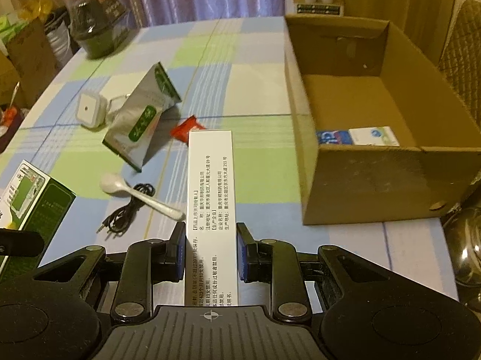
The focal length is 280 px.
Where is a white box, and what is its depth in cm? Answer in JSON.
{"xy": [212, 273], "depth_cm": 12.1}
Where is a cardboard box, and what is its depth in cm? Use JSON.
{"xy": [353, 72], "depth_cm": 48.8}
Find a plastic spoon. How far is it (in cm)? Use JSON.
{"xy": [110, 183], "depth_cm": 38.4}
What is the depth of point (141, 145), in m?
0.407
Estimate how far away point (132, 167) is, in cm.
40.1
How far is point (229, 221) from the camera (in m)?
0.132
